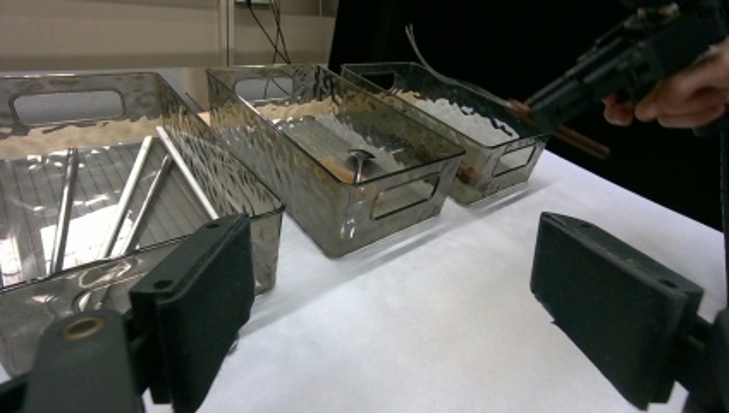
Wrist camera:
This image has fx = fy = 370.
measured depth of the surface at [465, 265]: 342 millimetres.
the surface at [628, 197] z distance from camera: 524 millimetres.
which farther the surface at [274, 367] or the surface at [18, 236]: The surface at [18, 236].
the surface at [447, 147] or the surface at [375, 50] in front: The surface at [447, 147].
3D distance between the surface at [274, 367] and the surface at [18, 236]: 217 millimetres.
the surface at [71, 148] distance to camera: 368 millimetres.
